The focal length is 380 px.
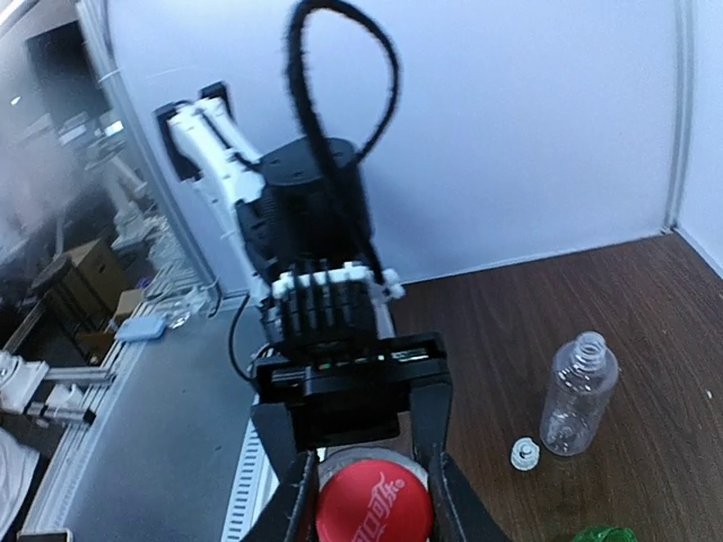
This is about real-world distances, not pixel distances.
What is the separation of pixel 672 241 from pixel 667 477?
1.608 ft

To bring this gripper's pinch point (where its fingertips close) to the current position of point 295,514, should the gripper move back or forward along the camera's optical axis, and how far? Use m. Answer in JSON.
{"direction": "back", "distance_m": 0.028}

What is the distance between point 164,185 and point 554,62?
0.724m

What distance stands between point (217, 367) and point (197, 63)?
525 mm

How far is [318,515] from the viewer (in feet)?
0.250

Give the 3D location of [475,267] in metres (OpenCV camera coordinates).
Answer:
(0.213, -0.004, 0.737)

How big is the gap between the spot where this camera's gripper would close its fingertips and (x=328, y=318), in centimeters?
4.7

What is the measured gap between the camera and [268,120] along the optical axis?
582mm

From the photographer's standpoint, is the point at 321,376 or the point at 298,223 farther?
the point at 298,223

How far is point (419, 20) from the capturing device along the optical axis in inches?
19.08

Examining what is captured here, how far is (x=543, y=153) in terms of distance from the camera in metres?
0.600

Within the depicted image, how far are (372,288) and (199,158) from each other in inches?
11.84

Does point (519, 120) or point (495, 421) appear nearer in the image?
point (495, 421)

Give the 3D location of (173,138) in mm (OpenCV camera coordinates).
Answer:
(-220, -148, 380)

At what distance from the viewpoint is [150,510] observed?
1.371 feet

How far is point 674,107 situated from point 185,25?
88.5 cm

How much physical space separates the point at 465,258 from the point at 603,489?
490mm

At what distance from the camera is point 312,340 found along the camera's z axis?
11.7 centimetres

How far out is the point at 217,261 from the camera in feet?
2.469

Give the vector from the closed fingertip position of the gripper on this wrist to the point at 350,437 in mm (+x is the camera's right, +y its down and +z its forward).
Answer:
(-10, 32, 93)

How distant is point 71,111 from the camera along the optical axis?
57.0cm

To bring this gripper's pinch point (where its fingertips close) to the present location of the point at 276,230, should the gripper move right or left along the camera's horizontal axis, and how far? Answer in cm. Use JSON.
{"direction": "left", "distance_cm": 5.2}

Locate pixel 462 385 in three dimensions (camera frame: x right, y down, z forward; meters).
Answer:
(0.130, 0.159, 0.497)

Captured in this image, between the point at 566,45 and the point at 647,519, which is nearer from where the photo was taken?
the point at 647,519

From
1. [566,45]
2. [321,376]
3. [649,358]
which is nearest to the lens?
[321,376]

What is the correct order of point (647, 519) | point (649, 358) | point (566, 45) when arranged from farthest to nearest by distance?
1. point (566, 45)
2. point (649, 358)
3. point (647, 519)

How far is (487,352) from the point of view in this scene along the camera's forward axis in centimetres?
53.0
